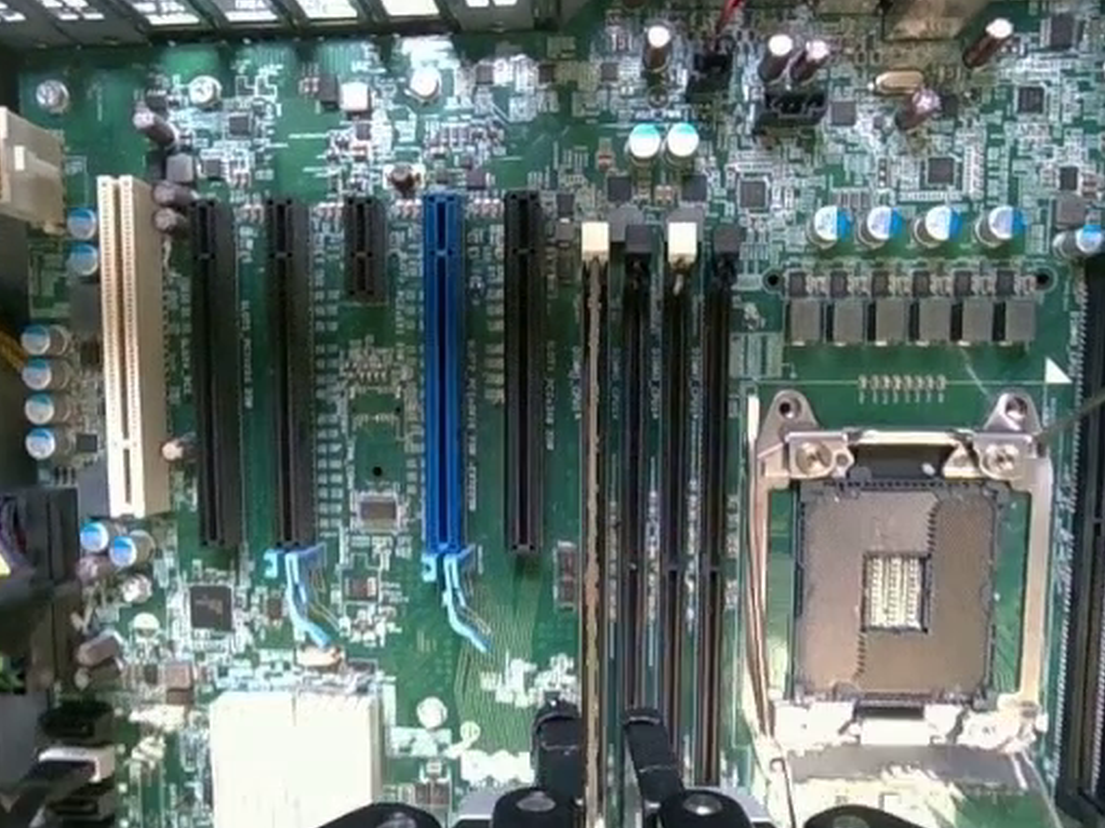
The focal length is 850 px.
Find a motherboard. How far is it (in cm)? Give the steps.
Position in the image: (619, 364)
Edges: (42, 476), (1088, 464)
Size in pixels = √((1088 − 42)² + (476 − 464)²) = 1046 px
True size ≈ 27.5 cm
Depth = focal length × true size / size in pixels = 850 × 27.5 / 1046 = 22.3 cm
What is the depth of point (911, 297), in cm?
21.2
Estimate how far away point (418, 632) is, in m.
0.230
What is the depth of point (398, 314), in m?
0.223
